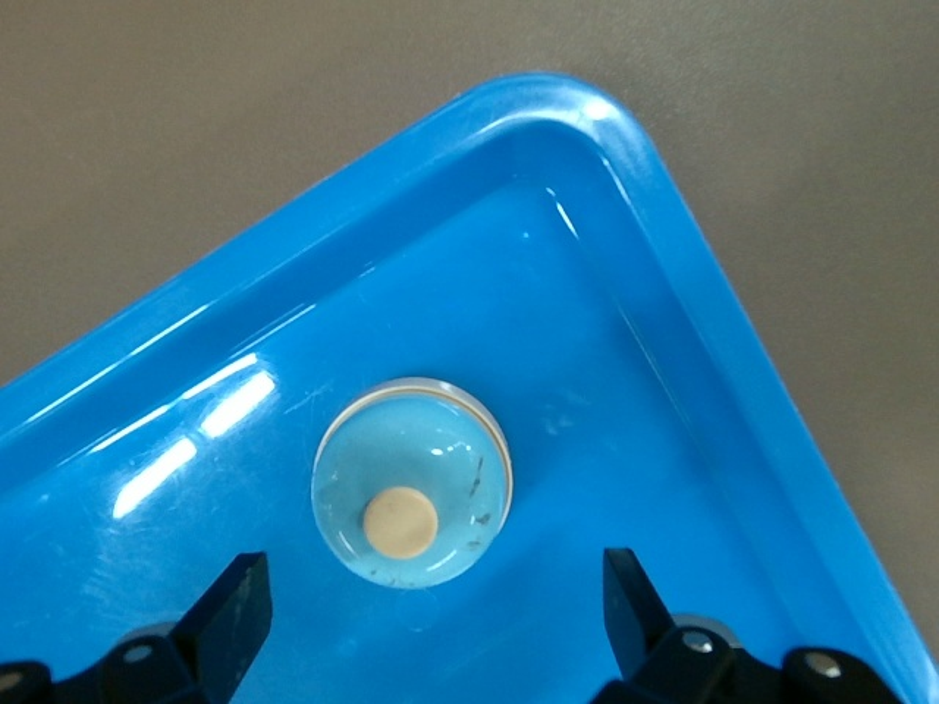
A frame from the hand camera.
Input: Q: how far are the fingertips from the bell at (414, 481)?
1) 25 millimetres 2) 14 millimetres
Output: 1
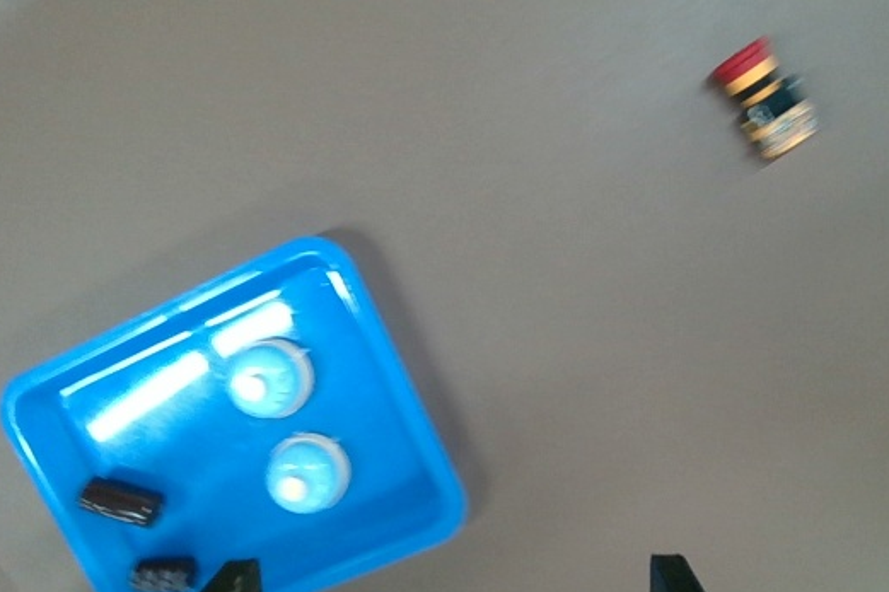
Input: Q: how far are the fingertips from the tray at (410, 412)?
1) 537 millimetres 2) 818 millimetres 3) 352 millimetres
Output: 3
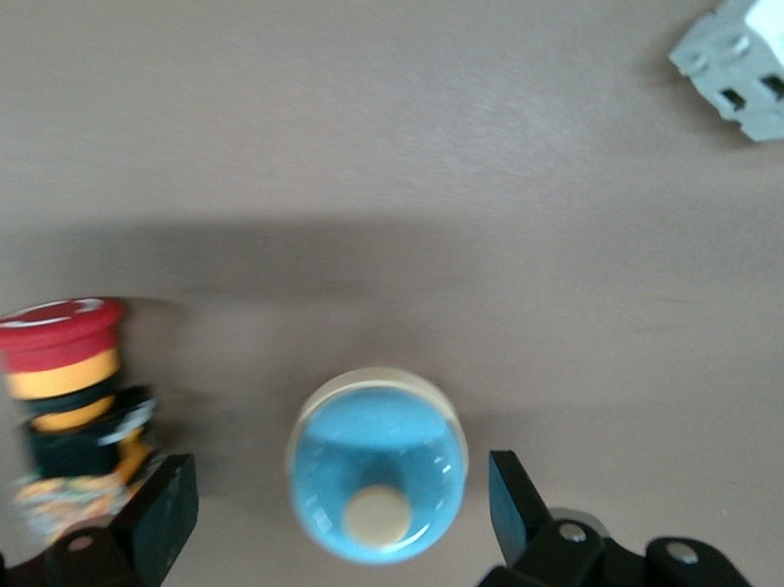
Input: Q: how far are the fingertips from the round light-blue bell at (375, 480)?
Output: 17 millimetres
